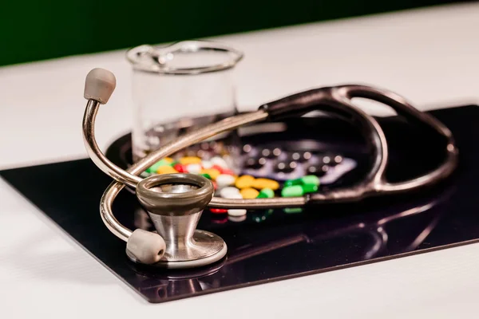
Please report the distance between the lens and the pile of pills located at (235, 182). Roughly is fine. Answer in a sentence. It's 0.80 m away.
How far off is the stethoscope chest piece located at (175, 223) from whoever took this picture? Roughly is fine. Answer in a sentence. The camera is 0.67 m from the stethoscope chest piece located at (175, 223).
So is the spot at (334, 221) further from the camera than 0.3 m, would you say? Return a boolean. true
